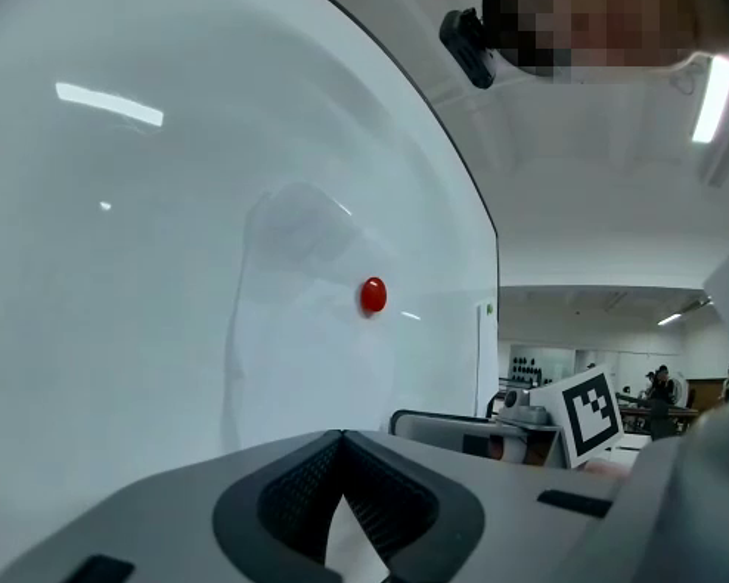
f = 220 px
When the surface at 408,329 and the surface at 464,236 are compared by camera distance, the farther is the surface at 464,236.
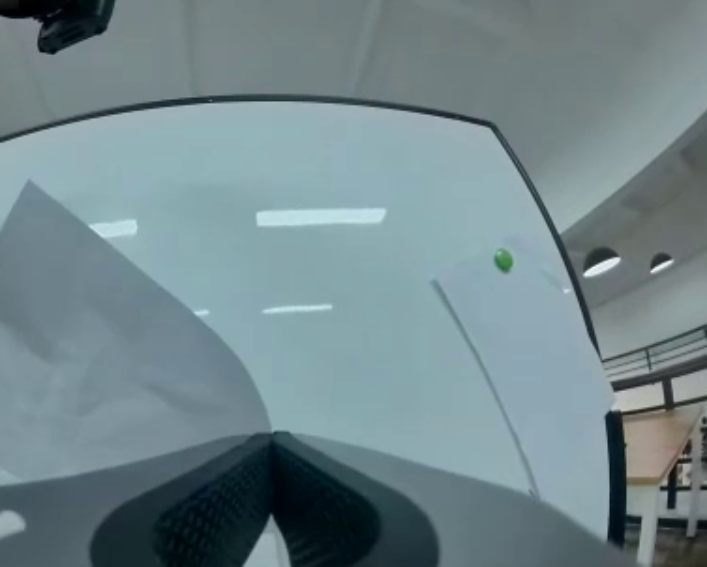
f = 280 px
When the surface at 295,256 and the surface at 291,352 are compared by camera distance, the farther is the surface at 295,256.
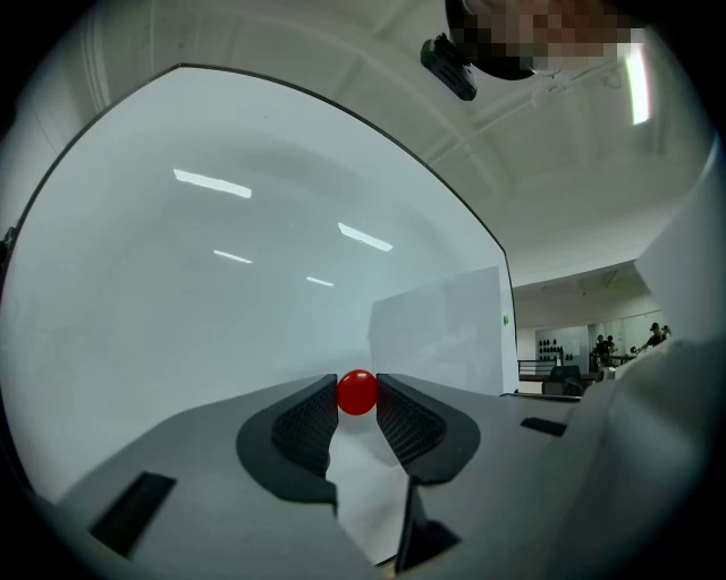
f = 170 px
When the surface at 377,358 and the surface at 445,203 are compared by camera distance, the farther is the surface at 445,203.
